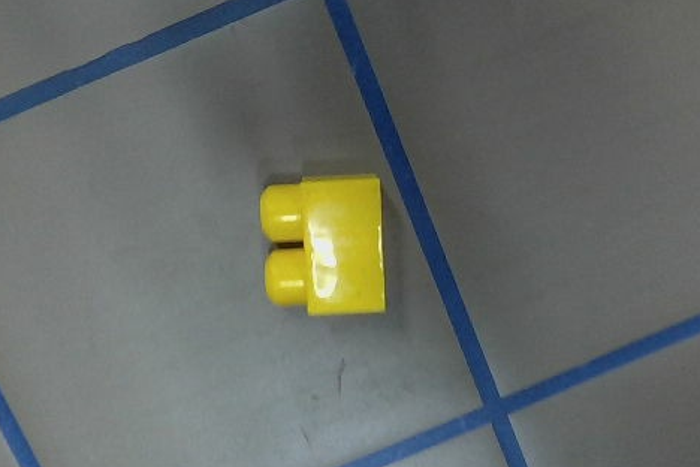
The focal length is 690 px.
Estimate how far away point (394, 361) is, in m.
0.364
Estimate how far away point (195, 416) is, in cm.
36.3
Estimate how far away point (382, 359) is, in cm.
36.4
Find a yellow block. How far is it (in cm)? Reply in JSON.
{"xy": [329, 216], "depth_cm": 31.7}
